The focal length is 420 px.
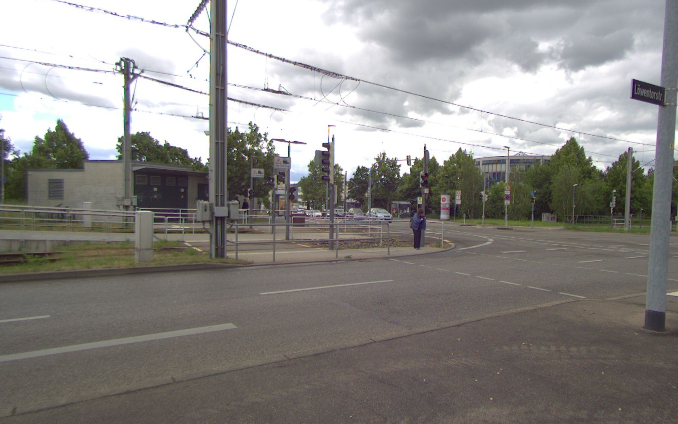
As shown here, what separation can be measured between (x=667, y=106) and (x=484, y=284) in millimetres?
4423

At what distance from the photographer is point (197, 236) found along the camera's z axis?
664 inches

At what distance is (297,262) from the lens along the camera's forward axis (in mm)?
10913

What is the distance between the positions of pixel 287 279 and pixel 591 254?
11.1 m

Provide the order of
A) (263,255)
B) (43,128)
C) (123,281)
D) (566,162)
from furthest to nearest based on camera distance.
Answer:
(566,162) → (43,128) → (263,255) → (123,281)

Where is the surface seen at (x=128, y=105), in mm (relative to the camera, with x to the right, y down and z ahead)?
(-10275, -5004, 21164)

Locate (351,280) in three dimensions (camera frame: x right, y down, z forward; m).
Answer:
(0.25, 1.33, 8.51)

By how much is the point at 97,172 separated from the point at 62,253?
61.5 feet

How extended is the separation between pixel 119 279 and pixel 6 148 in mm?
30816

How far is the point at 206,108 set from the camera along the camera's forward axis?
11.1 m

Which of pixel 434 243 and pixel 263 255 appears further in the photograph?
pixel 434 243

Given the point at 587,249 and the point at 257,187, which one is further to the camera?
the point at 257,187

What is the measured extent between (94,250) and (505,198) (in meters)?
40.9

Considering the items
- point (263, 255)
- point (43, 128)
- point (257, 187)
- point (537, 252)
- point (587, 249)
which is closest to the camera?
point (263, 255)

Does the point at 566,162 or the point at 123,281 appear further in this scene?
the point at 566,162

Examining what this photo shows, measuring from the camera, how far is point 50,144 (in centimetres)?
4244

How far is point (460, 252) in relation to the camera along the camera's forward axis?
14012 mm

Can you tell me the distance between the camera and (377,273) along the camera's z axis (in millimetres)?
9608

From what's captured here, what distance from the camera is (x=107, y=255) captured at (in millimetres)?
11424

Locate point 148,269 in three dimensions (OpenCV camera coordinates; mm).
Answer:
(-4191, 1209, 9498)

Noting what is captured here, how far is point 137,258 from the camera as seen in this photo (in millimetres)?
10246

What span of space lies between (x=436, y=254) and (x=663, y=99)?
891 cm

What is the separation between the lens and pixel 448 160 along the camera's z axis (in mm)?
76013
